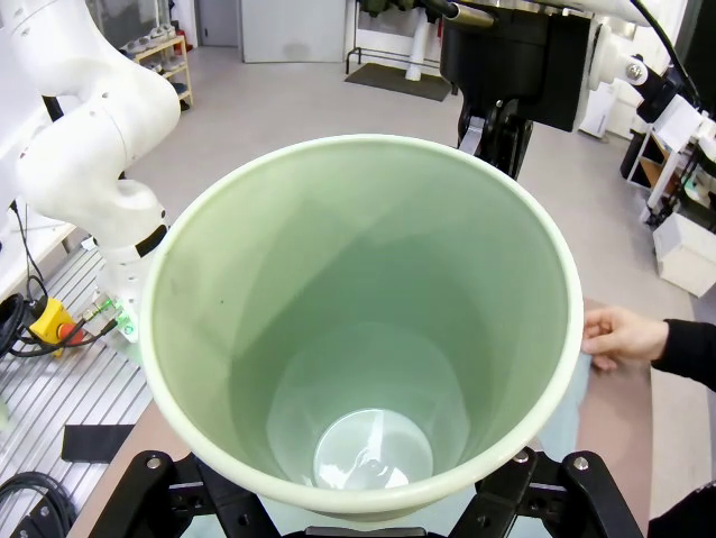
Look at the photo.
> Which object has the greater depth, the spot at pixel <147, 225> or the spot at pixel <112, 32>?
the spot at pixel <112, 32>
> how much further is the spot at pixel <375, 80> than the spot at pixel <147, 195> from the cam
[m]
2.83 meters
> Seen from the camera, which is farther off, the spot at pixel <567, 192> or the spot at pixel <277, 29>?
the spot at pixel <277, 29>
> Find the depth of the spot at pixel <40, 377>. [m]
0.55 meters
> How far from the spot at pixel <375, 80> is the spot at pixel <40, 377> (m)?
3.42 meters
